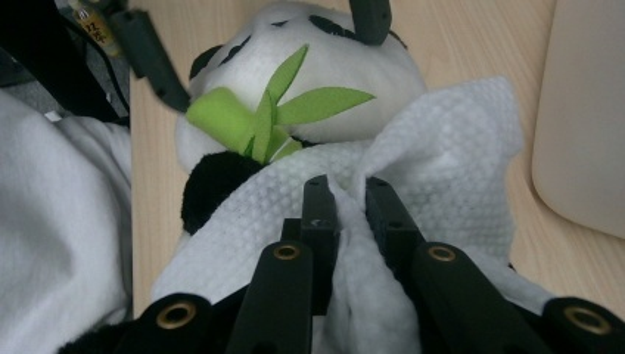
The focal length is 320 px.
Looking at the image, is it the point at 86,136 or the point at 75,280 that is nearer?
the point at 75,280

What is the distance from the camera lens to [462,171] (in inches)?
4.18

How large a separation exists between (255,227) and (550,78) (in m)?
0.236

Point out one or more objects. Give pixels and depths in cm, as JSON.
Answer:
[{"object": "white wipe", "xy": [442, 148], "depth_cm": 10.6}]

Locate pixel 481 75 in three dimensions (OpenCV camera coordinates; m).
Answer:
(0.132, -0.079, 0.249)

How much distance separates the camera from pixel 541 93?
226 mm

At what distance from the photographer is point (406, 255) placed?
0.246 ft

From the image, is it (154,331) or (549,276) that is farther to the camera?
(549,276)

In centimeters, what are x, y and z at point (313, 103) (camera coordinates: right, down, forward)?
(0.0, -3.0, 13.2)

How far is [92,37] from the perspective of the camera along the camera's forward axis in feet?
3.483

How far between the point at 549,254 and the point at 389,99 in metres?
0.156

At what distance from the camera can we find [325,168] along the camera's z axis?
0.360ft

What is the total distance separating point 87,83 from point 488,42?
49.7 centimetres

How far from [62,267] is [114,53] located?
110.0 centimetres

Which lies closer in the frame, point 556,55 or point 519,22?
point 556,55

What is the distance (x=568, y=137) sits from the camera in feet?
0.590

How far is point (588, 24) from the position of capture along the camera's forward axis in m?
0.196

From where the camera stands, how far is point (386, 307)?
64 millimetres
